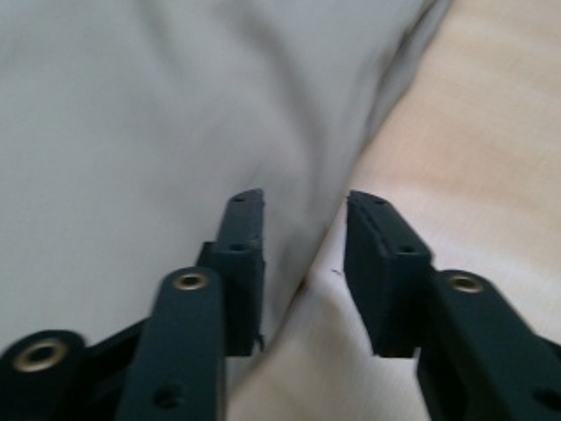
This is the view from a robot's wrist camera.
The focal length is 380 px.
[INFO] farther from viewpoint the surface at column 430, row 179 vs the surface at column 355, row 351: The surface at column 430, row 179
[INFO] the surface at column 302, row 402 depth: 11 centimetres
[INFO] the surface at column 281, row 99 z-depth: 15 centimetres
